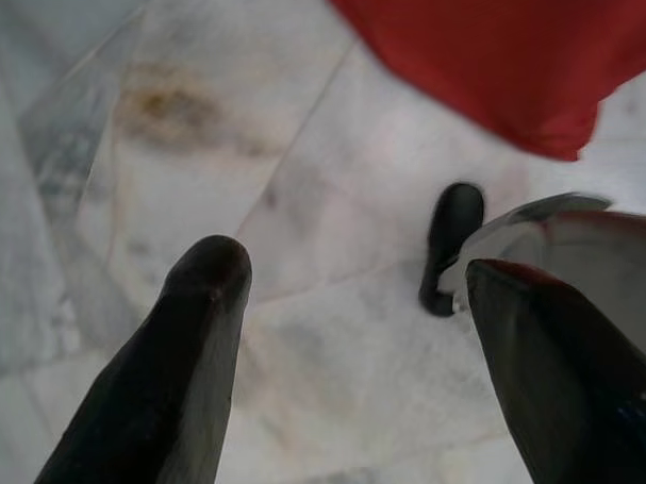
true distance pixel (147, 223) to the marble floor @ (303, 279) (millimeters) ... 251
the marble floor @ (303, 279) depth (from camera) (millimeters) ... 637
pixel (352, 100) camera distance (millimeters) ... 594
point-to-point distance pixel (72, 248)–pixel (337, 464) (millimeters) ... 536
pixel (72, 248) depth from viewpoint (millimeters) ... 676
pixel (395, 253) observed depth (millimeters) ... 618
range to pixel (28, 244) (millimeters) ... 684
